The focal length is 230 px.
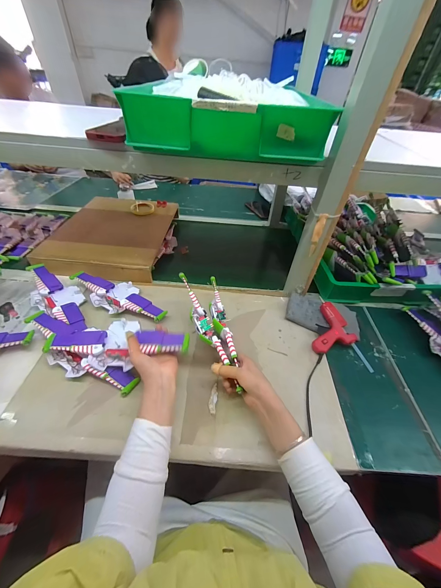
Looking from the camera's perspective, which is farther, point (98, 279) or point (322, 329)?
point (98, 279)

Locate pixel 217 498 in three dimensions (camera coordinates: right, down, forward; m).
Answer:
(-0.007, 0.473, 0.528)

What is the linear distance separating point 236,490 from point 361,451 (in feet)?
0.996

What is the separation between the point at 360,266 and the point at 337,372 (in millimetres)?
324

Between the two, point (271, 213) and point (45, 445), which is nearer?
point (45, 445)

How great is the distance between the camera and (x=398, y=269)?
2.160 ft

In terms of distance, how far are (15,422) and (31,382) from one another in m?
0.073

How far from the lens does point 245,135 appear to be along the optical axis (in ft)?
1.282

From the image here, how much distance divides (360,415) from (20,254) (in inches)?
40.29

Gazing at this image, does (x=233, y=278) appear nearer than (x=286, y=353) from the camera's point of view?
No

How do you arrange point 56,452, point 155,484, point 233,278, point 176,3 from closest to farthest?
1. point 155,484
2. point 56,452
3. point 233,278
4. point 176,3

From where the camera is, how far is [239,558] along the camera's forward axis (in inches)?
9.59

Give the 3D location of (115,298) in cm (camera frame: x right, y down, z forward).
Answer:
(-28.1, 1.2, 61.1)

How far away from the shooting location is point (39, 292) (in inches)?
23.30

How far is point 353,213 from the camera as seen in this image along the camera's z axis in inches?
33.56

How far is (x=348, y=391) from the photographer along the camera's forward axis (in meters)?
0.491

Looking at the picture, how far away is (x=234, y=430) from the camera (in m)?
0.427

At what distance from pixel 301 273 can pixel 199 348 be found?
331 millimetres

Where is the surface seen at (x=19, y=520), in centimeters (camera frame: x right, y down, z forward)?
(-49.7, 56.1, 56.7)

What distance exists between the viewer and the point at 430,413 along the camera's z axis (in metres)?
0.475

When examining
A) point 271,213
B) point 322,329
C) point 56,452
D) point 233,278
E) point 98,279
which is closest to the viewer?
point 56,452

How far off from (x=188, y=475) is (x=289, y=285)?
637 millimetres

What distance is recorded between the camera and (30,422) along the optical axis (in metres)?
0.417
